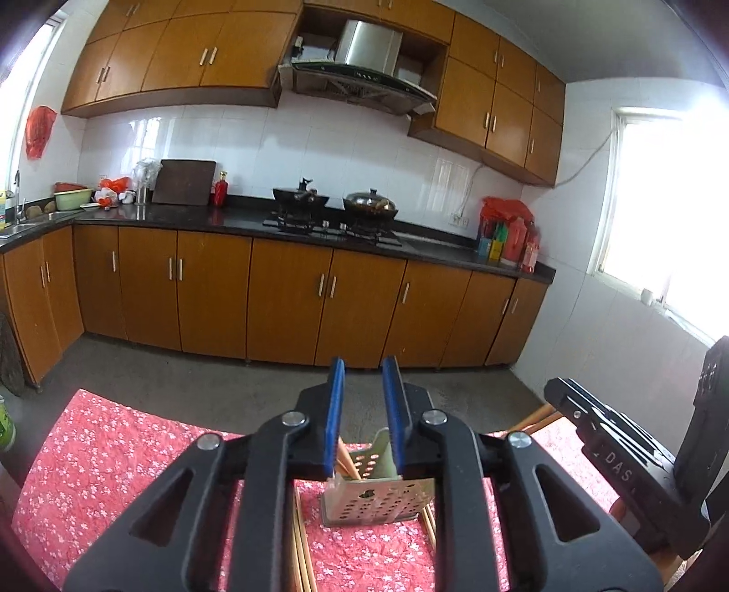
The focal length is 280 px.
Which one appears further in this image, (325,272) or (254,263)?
(325,272)

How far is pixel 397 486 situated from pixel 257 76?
1630mm

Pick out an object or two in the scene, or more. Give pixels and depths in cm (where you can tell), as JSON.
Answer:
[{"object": "red floral tablecloth", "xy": [105, 460]}, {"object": "perforated metal utensil holder", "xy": [375, 493], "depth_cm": 22.8}]

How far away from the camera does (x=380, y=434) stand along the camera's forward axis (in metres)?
0.28

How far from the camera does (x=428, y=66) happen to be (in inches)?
53.58

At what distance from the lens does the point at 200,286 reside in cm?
118.5

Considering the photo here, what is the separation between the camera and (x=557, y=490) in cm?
4.5

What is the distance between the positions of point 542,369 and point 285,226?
1930mm

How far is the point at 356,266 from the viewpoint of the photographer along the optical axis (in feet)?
4.39

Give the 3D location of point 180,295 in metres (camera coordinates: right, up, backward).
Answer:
(-0.903, 0.011, -1.172)

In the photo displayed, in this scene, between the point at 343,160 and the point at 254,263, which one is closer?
the point at 254,263

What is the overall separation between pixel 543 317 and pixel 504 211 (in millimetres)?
823

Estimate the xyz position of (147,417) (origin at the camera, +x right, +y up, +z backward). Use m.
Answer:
(-0.344, -0.191, -0.316)

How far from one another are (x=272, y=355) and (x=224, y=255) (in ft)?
1.94

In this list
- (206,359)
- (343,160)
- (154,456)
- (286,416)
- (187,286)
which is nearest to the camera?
(286,416)

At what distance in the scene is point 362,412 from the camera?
1328 millimetres

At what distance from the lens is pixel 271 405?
1.22m

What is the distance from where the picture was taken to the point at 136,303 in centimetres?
111.6
